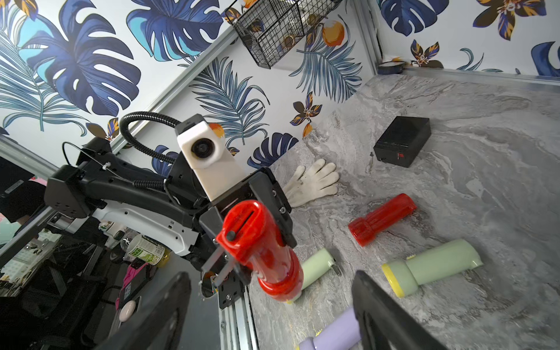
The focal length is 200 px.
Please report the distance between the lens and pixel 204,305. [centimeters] ~52.1 centimeters
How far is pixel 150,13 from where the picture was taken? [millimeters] ~503 millimeters
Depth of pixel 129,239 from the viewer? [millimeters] ~745 millimeters
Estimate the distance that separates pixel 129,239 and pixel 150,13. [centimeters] ~70.1 centimeters
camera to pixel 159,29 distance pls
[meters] ~0.522 meters
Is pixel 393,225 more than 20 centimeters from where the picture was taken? yep
